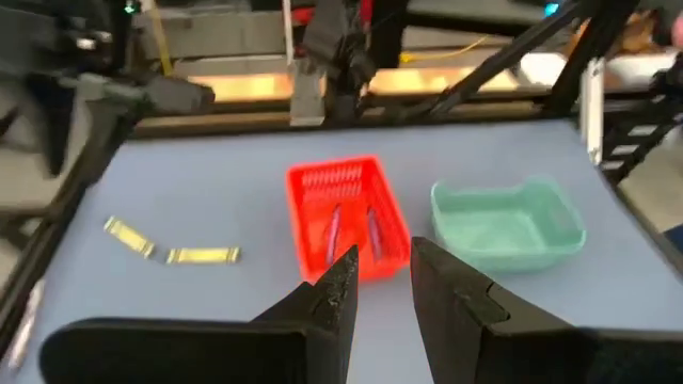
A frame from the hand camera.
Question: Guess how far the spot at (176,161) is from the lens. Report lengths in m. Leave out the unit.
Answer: 0.492

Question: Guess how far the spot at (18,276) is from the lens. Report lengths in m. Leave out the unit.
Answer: 0.357

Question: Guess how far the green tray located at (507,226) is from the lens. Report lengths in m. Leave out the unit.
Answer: 0.431

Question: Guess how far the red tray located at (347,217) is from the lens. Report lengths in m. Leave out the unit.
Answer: 0.437

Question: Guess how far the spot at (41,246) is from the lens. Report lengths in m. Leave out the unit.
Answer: 0.383

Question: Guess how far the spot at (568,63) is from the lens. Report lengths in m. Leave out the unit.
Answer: 0.523

